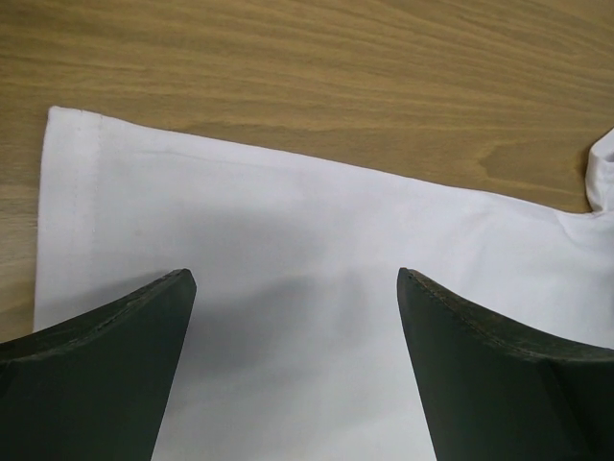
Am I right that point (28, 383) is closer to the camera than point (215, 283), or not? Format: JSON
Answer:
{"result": true}
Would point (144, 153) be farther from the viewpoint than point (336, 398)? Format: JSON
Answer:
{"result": false}
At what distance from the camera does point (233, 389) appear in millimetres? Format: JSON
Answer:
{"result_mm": 161}
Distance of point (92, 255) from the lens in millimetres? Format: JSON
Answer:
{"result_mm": 141}
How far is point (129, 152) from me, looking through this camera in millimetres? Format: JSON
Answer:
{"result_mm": 149}
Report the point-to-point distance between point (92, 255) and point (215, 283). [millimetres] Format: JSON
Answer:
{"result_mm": 48}
